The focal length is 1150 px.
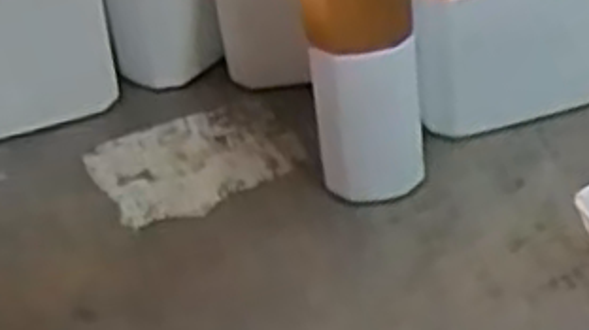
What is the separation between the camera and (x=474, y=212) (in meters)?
0.56

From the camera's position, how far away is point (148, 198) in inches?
23.80

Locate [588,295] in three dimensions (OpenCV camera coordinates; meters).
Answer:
(0.131, 0.058, 0.504)

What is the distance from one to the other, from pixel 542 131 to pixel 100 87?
26.0 centimetres

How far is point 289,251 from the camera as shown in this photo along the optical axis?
56.1 centimetres

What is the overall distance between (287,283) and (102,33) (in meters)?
0.21

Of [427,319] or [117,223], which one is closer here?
[427,319]

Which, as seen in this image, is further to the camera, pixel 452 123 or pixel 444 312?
pixel 452 123

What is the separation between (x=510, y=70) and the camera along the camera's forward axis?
583 millimetres

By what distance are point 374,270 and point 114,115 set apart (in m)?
0.20

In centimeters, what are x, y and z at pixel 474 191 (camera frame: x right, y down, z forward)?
(9.0, 1.3, 56.8)

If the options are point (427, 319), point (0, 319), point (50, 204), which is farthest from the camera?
point (50, 204)

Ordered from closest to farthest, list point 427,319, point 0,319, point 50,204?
point 427,319 < point 0,319 < point 50,204

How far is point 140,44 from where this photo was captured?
0.69 m

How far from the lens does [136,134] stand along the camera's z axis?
65.3cm

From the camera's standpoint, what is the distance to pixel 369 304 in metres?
0.53

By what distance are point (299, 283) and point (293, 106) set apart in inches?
5.35

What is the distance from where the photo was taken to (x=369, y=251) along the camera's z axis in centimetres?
55.1

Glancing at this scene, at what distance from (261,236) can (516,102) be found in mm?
151

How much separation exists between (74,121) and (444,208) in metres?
0.24

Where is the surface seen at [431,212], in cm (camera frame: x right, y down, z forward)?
(6.8, 2.3, 56.5)

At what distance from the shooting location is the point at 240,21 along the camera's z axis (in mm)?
667
